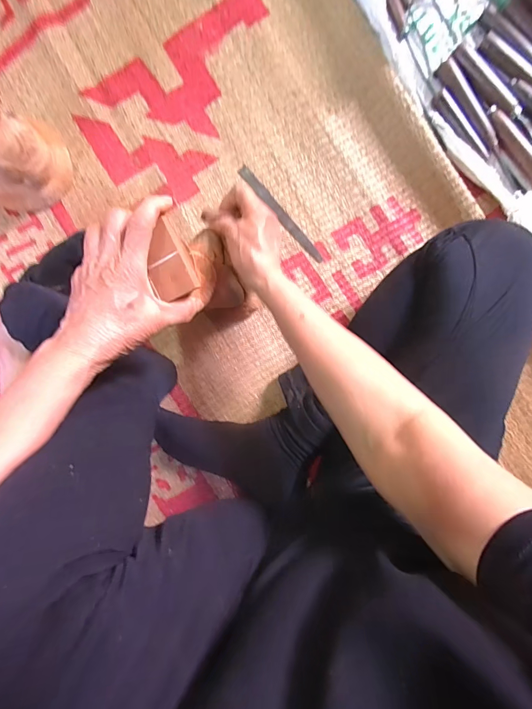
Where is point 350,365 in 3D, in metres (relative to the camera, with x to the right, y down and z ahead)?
(0.076, 0.010, 0.334)

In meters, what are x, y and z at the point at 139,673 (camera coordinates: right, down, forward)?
(-0.061, 0.155, 0.181)

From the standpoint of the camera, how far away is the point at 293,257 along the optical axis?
502 mm

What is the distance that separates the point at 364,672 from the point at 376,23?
599mm

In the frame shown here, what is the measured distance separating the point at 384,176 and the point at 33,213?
469 mm

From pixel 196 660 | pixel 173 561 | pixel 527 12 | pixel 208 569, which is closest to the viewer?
pixel 196 660

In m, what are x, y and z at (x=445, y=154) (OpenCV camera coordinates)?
(0.222, -0.246, 0.460)

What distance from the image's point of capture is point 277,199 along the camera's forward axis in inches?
19.43

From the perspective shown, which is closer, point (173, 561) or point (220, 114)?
point (173, 561)

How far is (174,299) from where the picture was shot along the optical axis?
1.106ft

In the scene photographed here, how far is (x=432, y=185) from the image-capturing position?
0.468 meters

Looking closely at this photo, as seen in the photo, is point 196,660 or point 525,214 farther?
point 525,214

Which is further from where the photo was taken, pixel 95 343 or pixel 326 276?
pixel 326 276

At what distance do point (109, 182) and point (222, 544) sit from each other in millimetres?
464

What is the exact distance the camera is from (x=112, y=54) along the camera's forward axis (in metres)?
0.484

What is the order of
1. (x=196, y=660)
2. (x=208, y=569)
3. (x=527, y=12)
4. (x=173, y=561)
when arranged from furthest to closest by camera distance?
1. (x=527, y=12)
2. (x=208, y=569)
3. (x=173, y=561)
4. (x=196, y=660)

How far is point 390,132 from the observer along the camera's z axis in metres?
0.467

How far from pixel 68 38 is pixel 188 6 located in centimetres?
16.0

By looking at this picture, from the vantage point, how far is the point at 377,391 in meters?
0.316

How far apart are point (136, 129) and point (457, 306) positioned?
45.6cm

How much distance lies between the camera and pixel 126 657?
0.175 m

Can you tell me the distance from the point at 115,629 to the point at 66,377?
0.175 meters

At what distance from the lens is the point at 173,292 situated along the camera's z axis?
336mm
